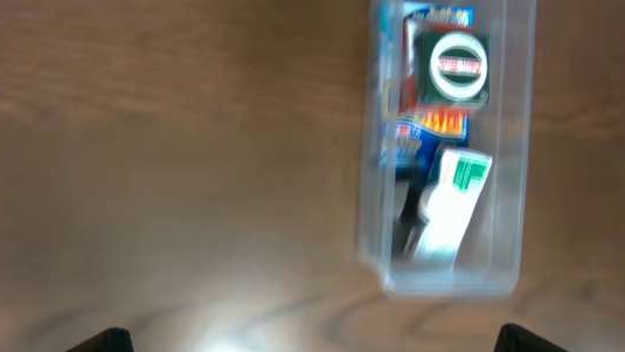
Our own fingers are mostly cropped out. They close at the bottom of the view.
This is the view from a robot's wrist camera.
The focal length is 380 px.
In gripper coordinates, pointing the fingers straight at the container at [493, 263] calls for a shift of 18.1 cm to the right and 13.3 cm down.
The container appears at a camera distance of 36.3 cm.
